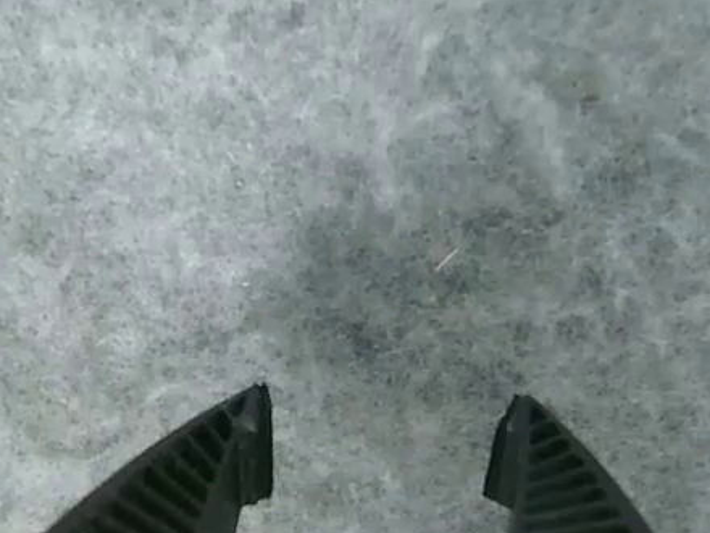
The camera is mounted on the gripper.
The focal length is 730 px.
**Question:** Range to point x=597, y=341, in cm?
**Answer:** approx. 14.1 cm

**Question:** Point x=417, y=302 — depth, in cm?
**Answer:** approx. 14.2 cm

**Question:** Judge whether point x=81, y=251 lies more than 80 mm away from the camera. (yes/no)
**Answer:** yes

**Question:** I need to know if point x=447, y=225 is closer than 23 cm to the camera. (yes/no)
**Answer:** yes

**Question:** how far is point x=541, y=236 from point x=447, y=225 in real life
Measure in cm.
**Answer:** approx. 1.8 cm

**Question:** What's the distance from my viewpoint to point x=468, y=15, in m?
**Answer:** approx. 0.141 m

